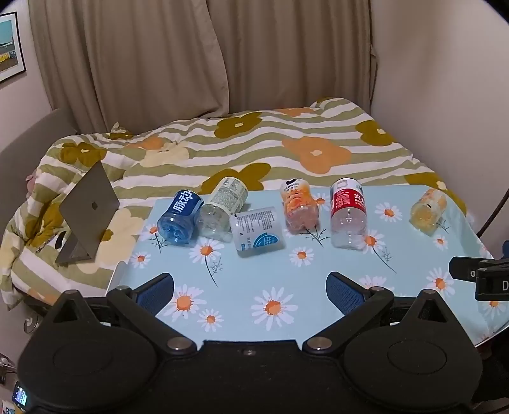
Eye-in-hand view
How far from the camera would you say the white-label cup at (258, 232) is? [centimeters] 35.5 centimeters
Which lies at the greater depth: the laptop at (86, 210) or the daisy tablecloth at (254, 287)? The laptop
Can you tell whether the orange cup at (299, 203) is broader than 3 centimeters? Yes
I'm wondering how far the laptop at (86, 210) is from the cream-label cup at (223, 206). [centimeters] 53.2 centimeters
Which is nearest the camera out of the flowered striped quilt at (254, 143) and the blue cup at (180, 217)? The blue cup
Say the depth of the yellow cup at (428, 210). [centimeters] 34.2 centimeters
